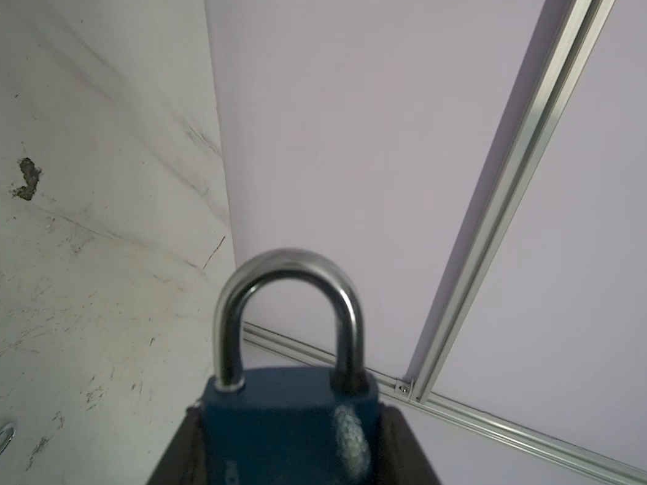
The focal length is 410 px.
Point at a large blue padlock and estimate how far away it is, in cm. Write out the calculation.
Location: (291, 423)
Edge pixels: (202, 406), (378, 406)
Apparent size = 378 - 202 = 176 px
True size ≈ 3.6 cm
Distance = focal length × true size / apparent size = 410 × 3.6 / 176 = 8.4 cm
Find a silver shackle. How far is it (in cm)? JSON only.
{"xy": [287, 262], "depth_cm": 8.6}
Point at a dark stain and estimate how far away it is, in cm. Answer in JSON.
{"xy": [25, 193], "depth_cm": 31.9}
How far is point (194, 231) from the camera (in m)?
0.59
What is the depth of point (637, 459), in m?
0.71
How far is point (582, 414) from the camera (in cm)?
69.3
